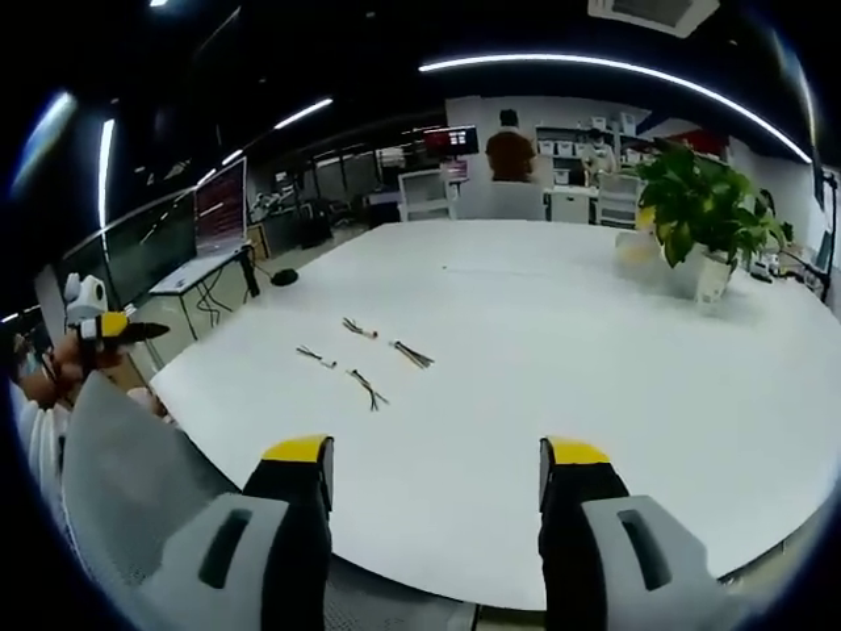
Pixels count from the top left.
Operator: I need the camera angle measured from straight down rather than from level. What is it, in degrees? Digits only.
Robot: 61
